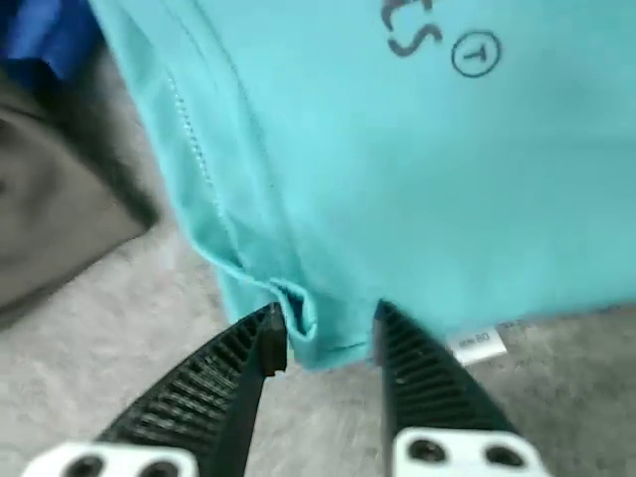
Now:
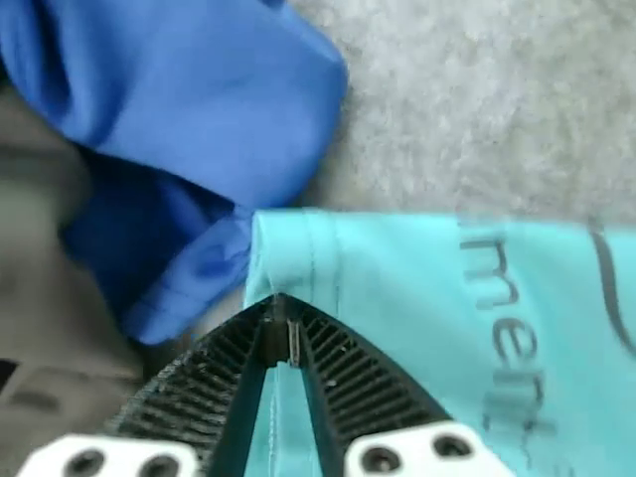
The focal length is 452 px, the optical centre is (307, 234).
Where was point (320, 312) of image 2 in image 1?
on the gripper
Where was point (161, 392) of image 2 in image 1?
on the gripper
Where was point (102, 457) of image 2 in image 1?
on the gripper
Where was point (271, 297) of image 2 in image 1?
moved
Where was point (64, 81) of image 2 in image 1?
out of view
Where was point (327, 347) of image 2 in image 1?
on the gripper
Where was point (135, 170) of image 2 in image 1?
out of view
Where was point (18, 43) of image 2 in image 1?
out of view
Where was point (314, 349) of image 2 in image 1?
on the gripper
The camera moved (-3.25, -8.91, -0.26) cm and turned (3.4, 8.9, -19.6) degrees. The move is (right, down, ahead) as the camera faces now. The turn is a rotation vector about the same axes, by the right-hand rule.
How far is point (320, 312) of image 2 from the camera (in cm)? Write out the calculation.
In image 1: it moves with the camera, so can't triangulate
Estimated depth ≈ 11.3 cm
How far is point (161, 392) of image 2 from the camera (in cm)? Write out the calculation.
In image 1: it moves with the camera, so can't triangulate
Estimated depth ≈ 9.0 cm
